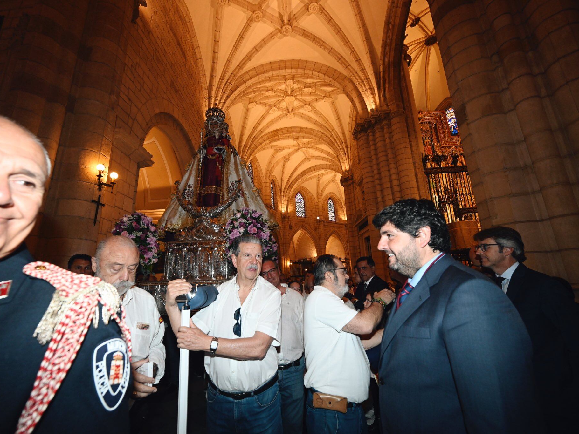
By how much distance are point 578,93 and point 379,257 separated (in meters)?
7.63

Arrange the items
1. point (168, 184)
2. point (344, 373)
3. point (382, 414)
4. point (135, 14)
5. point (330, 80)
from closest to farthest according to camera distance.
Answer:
point (382, 414) → point (344, 373) → point (135, 14) → point (168, 184) → point (330, 80)

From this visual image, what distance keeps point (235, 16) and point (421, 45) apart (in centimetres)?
1047

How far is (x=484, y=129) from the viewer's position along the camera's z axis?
3.57 meters

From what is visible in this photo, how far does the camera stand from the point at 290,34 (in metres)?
12.1

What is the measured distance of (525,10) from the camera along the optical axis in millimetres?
3507

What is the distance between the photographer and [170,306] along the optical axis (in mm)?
1692

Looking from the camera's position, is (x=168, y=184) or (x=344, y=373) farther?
(x=168, y=184)

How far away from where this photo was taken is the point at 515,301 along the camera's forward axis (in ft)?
6.97

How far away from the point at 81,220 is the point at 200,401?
3.50m

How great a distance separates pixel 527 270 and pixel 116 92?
6997 mm

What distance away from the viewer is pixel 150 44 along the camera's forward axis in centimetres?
670

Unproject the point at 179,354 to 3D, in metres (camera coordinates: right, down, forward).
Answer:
(-1.51, 1.86, 3.35)

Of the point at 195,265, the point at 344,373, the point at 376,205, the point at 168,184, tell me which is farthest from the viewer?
the point at 376,205

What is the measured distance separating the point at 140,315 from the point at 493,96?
498 centimetres

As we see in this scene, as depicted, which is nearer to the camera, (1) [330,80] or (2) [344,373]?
(2) [344,373]

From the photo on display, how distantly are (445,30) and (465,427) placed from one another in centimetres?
519

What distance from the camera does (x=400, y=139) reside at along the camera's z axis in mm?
9878

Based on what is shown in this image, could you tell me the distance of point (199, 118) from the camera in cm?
1054

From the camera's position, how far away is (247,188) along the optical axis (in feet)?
14.0

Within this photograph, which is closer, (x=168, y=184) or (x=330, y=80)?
(x=168, y=184)

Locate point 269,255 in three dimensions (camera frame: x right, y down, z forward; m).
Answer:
(-0.31, 0.56, 3.62)

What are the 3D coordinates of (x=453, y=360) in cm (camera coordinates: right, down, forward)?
(72, 64, 117)
